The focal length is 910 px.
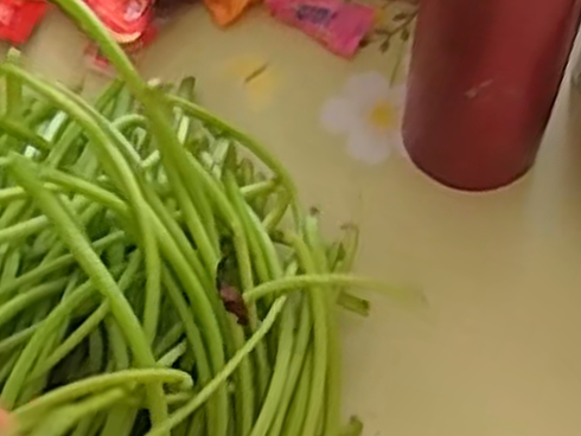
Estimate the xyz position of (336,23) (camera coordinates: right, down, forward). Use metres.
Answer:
(0.024, -0.100, 0.478)

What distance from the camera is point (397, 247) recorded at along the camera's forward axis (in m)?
0.417

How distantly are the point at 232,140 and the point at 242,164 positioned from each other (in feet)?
0.037

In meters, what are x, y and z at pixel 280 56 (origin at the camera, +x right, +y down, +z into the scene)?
(-0.004, -0.082, 0.477)

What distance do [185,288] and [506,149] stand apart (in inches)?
6.53

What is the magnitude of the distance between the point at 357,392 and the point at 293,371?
0.044m

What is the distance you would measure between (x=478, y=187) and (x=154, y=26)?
7.24 inches

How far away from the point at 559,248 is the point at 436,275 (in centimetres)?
6.1

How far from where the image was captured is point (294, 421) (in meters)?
0.344

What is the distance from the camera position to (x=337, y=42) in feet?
1.561

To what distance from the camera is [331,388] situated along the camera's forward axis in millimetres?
357

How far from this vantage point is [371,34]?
0.480 metres

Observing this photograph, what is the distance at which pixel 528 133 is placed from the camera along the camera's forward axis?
0.414 m

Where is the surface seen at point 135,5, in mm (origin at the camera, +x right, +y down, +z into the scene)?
(-74, -103, 469)

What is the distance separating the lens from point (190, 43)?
48.0cm

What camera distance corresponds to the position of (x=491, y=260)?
1.372 feet

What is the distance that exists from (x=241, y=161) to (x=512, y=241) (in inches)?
5.17

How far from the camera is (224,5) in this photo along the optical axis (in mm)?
486
